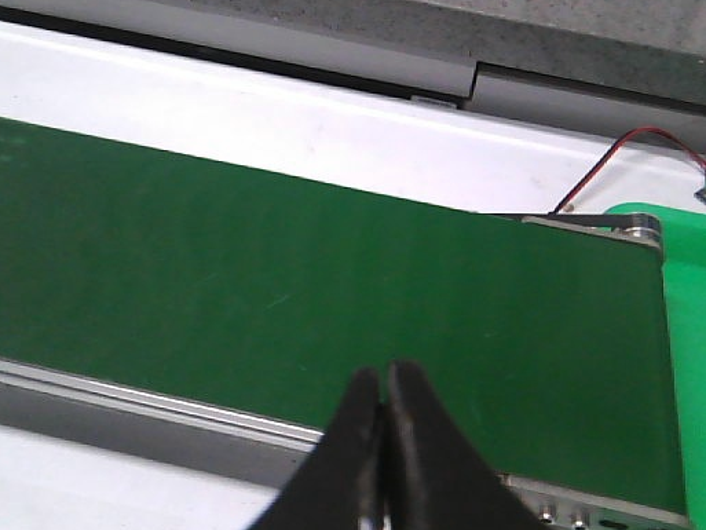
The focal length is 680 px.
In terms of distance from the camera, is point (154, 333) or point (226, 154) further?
point (226, 154)

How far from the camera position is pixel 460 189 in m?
0.490

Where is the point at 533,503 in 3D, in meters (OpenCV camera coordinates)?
(0.074, 0.098, 0.283)

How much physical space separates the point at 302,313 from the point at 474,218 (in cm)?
11.4

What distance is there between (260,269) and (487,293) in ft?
0.380

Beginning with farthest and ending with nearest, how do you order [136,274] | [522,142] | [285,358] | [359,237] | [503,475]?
[522,142], [359,237], [136,274], [285,358], [503,475]

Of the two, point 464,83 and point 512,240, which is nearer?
point 512,240

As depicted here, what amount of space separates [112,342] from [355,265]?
0.121 metres

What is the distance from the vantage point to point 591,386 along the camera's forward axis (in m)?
0.313

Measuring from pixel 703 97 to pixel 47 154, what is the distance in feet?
1.433

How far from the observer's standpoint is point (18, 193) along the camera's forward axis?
0.367 m

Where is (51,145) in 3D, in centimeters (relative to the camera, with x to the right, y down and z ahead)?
(-17.0, -6.8, 39.0)

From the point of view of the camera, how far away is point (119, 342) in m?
0.314

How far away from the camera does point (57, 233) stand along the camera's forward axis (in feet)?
1.151

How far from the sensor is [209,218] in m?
0.364

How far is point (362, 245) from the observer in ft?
1.179

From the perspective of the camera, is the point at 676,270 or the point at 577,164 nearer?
the point at 676,270

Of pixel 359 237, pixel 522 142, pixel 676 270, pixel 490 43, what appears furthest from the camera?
pixel 522 142

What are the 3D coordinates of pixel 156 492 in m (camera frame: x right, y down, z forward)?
(-0.096, 0.111, 0.344)

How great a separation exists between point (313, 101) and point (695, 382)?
34.0cm

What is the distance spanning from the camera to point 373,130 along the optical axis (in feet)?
1.721

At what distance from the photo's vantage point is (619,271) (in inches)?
14.06

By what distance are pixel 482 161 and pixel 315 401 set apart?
0.902 ft
